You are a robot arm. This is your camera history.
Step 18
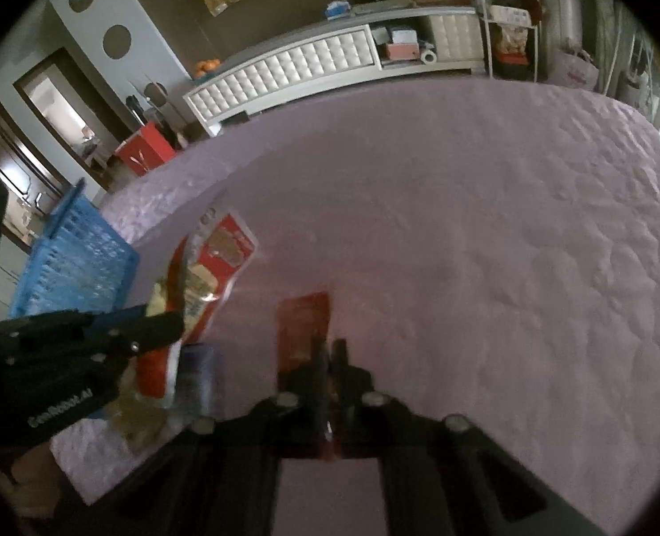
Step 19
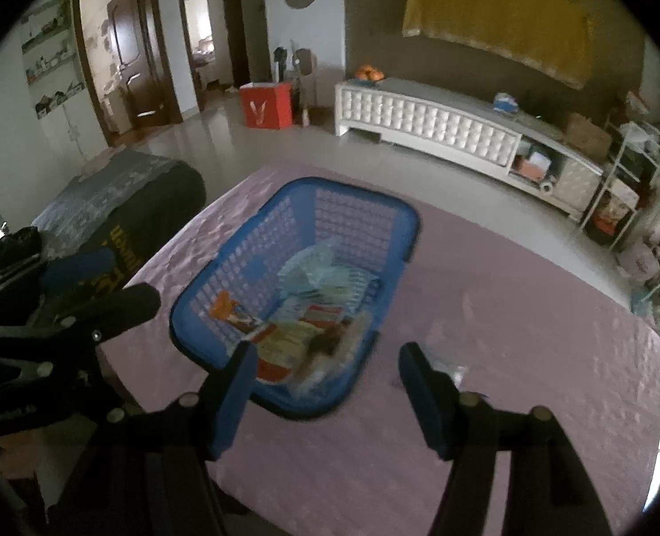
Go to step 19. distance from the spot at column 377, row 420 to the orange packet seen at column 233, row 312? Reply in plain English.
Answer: I get 19.4 cm.
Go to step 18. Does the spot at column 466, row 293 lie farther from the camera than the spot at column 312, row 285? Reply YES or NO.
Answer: NO
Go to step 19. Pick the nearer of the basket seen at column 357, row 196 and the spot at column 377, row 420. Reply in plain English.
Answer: Pretty sure it's the spot at column 377, row 420.
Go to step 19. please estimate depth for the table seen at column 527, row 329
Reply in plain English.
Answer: Roughly 31.6 cm from the viewpoint.
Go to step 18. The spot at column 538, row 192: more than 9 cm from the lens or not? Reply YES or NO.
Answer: YES
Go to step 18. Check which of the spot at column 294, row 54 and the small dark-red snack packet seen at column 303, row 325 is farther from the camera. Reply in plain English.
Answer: The spot at column 294, row 54 is deeper.
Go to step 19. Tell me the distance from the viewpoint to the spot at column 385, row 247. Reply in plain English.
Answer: It's about 34.4 cm away.
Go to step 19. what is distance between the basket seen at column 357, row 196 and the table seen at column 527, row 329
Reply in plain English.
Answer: It comes to 31.0 cm.
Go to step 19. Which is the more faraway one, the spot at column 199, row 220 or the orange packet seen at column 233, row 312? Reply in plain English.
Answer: The more distant is the spot at column 199, row 220.
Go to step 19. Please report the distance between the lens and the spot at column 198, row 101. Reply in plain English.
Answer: Approximately 221.2 cm.
